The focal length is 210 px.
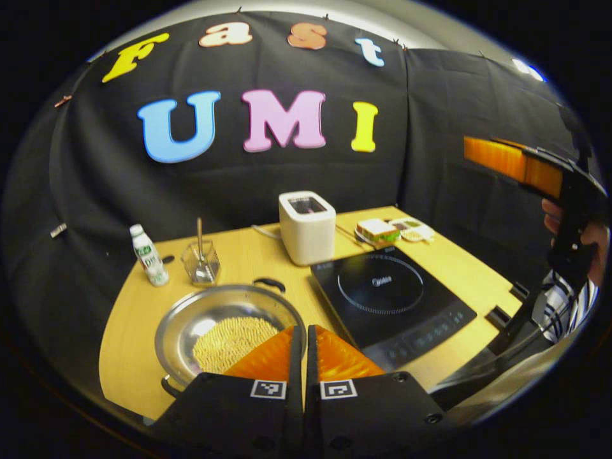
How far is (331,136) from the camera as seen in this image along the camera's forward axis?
84.5cm

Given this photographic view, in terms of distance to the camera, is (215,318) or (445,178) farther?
(445,178)

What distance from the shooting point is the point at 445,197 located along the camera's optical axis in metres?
0.854

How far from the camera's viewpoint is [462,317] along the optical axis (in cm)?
29.7

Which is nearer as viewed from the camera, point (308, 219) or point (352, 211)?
point (308, 219)

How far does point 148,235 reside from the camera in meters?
0.698

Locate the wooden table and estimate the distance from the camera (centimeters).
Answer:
(252, 255), 66.6 centimeters

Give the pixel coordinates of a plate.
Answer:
(361, 236)

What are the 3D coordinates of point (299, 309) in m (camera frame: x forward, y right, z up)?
(0.444, -0.014, -0.213)

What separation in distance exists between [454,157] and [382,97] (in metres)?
0.518

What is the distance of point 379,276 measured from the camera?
461 millimetres

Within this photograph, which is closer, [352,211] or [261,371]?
[261,371]

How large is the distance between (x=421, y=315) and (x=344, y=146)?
85.1 cm

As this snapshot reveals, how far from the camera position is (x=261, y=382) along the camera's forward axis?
62mm

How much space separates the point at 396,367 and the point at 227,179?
0.872 m

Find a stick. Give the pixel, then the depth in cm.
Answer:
(199, 231), 53.5 cm

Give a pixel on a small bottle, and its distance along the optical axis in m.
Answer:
(148, 255), 0.430 m

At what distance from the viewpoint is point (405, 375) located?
6.1 cm

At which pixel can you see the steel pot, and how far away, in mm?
(227,319), 389 mm

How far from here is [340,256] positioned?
63.8cm

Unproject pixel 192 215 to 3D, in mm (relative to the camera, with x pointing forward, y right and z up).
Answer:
(773, -485, 72)

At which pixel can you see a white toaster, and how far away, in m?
[307, 227], 0.503 m

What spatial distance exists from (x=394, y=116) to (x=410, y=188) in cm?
46.2
